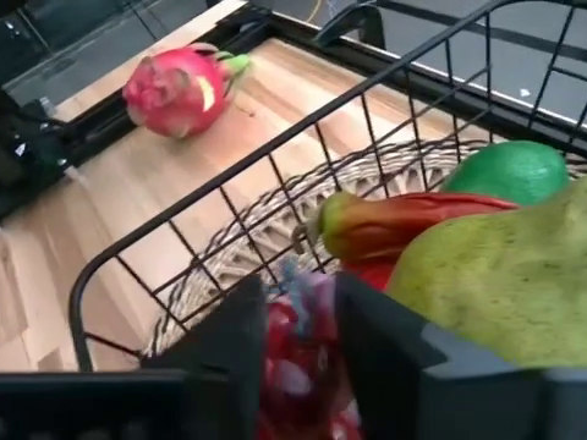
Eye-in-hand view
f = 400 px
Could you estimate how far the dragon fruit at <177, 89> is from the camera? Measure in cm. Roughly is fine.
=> 36 centimeters
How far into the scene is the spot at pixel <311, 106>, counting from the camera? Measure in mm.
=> 414 millimeters
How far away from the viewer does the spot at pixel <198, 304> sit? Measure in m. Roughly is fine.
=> 0.30 meters
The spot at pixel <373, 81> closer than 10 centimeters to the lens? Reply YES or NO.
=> NO
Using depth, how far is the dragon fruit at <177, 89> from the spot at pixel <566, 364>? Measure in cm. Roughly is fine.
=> 35 centimeters
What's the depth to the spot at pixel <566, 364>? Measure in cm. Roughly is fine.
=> 10 centimeters
